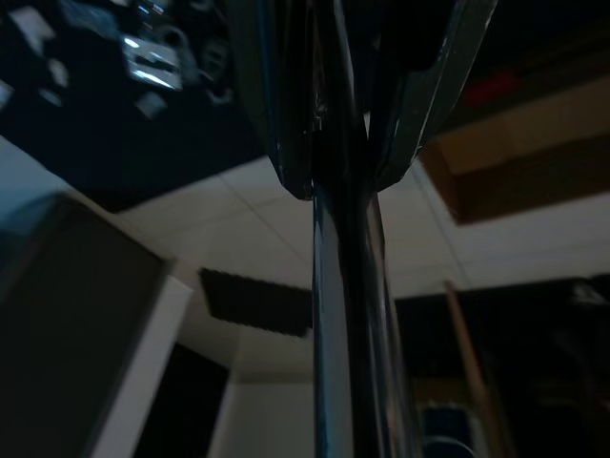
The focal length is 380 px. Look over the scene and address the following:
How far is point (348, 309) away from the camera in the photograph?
7.6 cm

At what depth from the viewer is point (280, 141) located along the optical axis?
0.083 m

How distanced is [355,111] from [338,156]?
0.014m

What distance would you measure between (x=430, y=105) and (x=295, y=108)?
2.5 cm

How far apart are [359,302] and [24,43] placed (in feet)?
3.851

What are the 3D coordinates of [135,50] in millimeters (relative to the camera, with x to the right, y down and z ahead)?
(-390, -416, 863)

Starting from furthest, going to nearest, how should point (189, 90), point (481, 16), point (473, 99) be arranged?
point (189, 90)
point (473, 99)
point (481, 16)

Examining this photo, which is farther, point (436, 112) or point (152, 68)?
point (152, 68)

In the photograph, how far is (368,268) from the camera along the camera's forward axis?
78 millimetres

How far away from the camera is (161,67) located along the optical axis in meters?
0.884

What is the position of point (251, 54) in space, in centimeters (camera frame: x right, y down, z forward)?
(-1.0, -3.2, 6.8)

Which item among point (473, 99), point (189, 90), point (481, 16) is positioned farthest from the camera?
point (189, 90)

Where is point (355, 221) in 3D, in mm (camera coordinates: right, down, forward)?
(11, -2, 82)

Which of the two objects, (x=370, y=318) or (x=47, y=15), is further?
(x=47, y=15)

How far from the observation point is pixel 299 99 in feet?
0.222

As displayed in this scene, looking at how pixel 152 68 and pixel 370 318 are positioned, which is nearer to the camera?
pixel 370 318

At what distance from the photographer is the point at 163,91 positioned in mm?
949

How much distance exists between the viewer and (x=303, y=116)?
0.073 m

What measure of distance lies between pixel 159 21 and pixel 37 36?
325 millimetres

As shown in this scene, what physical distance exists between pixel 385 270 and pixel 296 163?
3.2cm

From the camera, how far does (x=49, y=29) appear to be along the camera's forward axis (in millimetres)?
868

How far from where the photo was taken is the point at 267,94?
0.073 m
